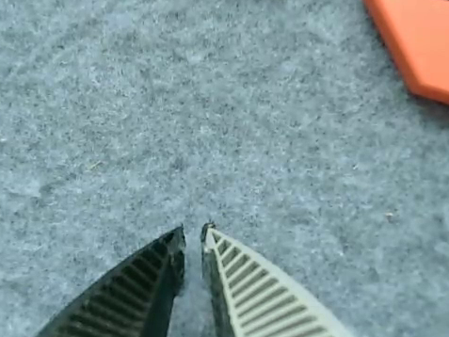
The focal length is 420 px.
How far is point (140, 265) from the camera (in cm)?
10.9
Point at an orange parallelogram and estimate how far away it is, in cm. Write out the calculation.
Location: (445, 45)
Edge pixels: (422, 96), (448, 0)
Apparent span = √((448 − 422)² + (96 − 0)²) = 99 px
Real span ≈ 2.6 cm
Distance = focal length × real span ÷ apparent span = 420 × 2.6 ÷ 99 = 11.0 cm
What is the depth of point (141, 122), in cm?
13.7
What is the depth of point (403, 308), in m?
0.120
